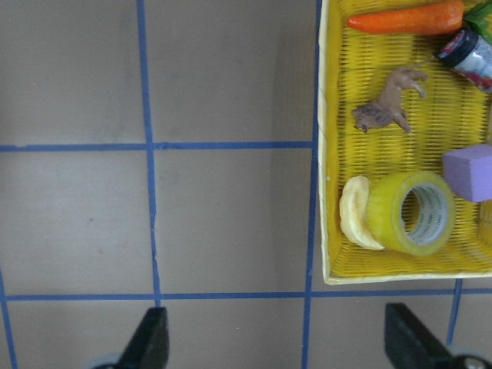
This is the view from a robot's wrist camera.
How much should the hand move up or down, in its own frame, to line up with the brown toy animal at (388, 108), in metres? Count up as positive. 0.125
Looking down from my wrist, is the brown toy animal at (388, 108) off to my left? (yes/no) no
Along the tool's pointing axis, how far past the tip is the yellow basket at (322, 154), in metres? 0.290
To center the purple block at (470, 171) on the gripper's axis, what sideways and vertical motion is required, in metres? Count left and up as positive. -0.271, 0.045
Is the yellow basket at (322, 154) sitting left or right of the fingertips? right
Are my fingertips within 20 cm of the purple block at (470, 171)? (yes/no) no
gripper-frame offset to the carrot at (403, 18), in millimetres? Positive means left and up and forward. -180, 235, 310
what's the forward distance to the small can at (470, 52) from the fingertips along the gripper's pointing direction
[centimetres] 29.3
